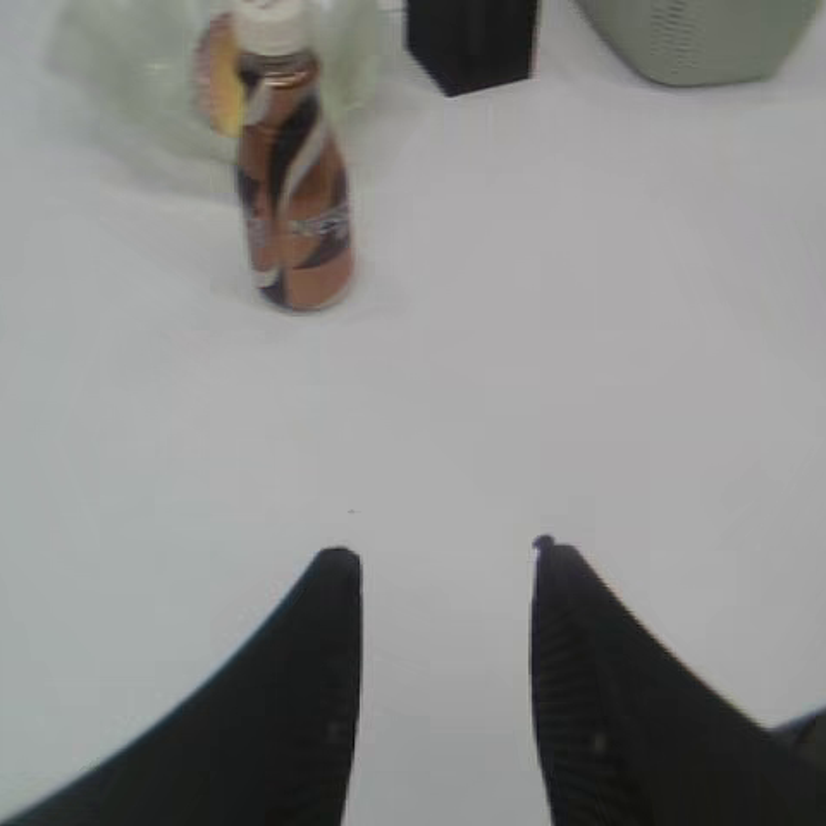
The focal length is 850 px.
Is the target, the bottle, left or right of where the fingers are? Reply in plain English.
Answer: For the bottle, it's left.
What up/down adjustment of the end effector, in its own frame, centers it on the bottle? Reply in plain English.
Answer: That's 2.3 cm up, gripper frame.
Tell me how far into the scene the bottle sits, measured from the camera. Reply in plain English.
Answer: 40.3 cm, roughly.
